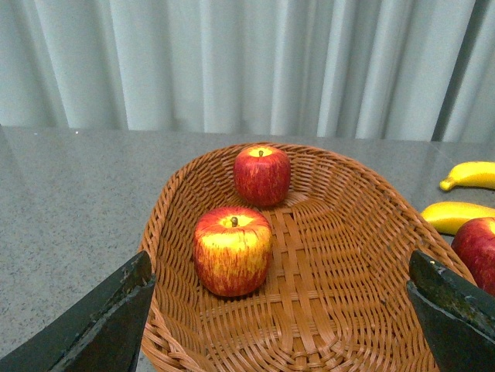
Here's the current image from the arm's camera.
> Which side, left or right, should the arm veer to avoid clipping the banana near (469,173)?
Left
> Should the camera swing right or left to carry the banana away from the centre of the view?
Left
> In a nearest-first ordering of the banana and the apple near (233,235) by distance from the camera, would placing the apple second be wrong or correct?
Wrong
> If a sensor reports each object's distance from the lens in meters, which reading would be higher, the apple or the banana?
The banana
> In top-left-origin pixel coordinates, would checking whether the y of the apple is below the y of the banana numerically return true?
No
